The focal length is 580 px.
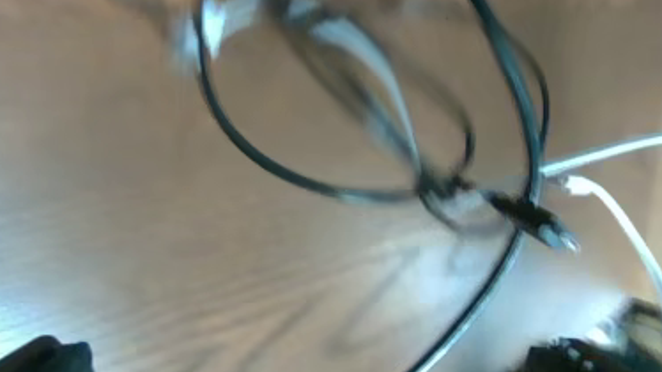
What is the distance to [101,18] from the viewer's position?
9.44 inches

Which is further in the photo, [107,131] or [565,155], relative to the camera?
[565,155]

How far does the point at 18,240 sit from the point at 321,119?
0.180 metres

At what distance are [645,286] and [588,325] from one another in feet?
0.729

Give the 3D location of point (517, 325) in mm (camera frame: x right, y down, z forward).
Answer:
(198, 147, 622)

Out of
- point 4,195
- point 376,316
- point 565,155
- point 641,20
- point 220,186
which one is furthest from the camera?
point 641,20

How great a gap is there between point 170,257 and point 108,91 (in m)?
0.089

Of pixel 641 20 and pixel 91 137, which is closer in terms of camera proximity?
pixel 91 137

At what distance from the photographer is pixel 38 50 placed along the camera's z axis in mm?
224

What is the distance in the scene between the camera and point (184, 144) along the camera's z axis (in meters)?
0.282

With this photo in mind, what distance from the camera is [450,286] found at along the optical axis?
50.2 cm

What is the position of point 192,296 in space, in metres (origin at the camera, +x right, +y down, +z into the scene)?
(-0.074, 0.058, 0.304)

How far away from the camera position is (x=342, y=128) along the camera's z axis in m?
0.363

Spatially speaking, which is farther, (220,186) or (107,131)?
(220,186)

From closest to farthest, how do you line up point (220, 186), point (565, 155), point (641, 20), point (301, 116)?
1. point (220, 186)
2. point (301, 116)
3. point (565, 155)
4. point (641, 20)

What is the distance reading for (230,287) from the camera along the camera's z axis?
322mm

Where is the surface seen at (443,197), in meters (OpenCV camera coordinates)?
(0.089, 0.009, 0.465)

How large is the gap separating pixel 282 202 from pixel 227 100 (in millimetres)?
73

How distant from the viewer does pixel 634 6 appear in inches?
27.82

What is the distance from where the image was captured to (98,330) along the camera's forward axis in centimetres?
26.8

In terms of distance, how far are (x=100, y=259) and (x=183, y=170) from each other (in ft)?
0.189

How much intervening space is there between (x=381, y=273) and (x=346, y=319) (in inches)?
1.72

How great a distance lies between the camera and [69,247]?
25.0cm
